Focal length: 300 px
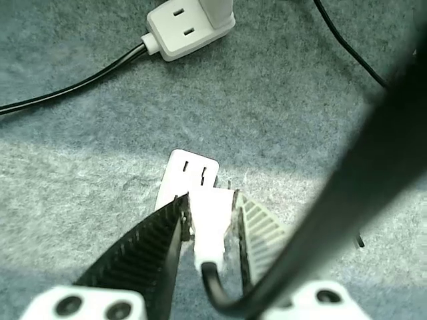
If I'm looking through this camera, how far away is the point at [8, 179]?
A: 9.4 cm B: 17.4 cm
B: 17.4 cm

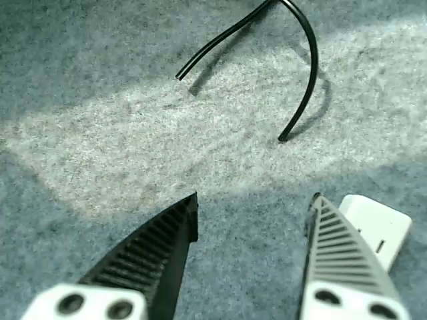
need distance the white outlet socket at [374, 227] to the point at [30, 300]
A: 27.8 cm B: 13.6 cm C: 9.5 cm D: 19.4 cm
D: 19.4 cm

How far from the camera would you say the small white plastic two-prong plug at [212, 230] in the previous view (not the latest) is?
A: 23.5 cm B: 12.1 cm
B: 12.1 cm

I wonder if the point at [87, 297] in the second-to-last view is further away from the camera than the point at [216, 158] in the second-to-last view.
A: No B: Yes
A: No

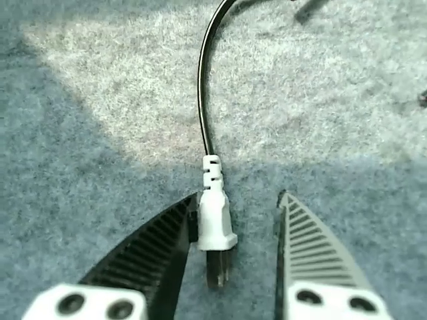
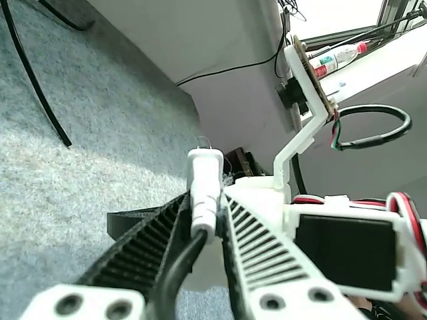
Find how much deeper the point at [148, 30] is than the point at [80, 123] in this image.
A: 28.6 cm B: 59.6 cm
A: 28.6 cm

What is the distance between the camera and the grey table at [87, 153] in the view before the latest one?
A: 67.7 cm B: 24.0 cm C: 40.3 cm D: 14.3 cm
D: 14.3 cm

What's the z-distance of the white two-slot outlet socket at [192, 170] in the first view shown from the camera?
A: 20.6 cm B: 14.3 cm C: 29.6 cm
A: 20.6 cm

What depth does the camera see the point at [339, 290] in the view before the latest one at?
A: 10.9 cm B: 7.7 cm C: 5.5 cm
B: 7.7 cm

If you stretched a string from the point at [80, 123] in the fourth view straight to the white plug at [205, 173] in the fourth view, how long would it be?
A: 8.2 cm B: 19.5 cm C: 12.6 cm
B: 19.5 cm

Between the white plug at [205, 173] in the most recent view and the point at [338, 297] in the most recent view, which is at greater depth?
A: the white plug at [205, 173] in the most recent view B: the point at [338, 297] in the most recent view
A: the white plug at [205, 173] in the most recent view

